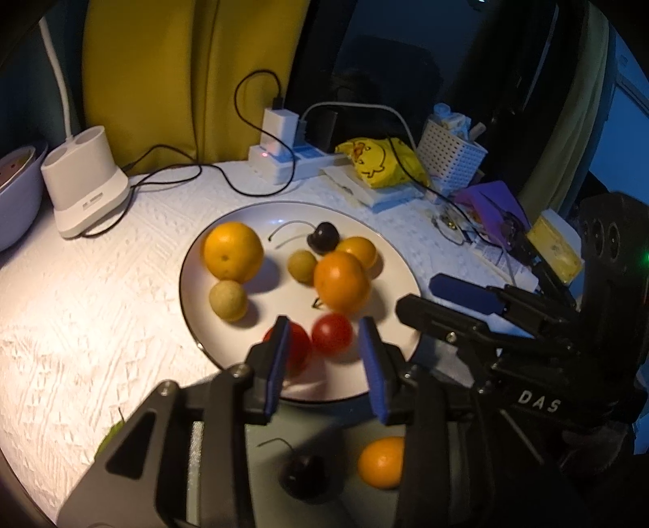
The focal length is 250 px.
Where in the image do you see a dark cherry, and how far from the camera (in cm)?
[323, 236], 20.8 cm

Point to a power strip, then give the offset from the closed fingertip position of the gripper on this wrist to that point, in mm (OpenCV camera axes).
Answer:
(277, 170), offset (-55, -146, 153)

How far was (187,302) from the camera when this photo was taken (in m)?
0.134

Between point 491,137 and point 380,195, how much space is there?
808 mm

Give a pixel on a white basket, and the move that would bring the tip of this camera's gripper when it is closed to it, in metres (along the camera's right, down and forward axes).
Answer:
[452, 158], offset (0.219, -0.210, 0.221)

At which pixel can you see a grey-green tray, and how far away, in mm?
[316,459], 99 mm

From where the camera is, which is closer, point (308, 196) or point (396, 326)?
point (396, 326)

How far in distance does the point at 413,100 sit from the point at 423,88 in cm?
5.1

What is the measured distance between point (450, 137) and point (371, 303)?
33.3 cm

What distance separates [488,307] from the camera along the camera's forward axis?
14.7cm

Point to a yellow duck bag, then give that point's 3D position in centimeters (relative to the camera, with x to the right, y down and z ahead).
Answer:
[381,162], at (7.6, -12.8, 29.6)

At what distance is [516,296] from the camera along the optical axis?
13.7cm

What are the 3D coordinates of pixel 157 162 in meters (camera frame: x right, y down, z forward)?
(-0.223, -0.135, 0.260)

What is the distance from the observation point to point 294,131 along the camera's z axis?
285 millimetres

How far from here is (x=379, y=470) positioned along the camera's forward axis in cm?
9.3

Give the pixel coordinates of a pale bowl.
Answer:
[18, 195]

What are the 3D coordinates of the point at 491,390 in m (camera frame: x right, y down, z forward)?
(0.055, 0.042, 0.060)

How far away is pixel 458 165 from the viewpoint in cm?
36.4

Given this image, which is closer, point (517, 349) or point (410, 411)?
point (410, 411)

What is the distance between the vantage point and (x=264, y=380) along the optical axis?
7.5 cm

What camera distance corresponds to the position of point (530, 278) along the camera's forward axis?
262mm

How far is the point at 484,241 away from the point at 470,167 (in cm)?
16.6

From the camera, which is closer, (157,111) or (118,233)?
(118,233)
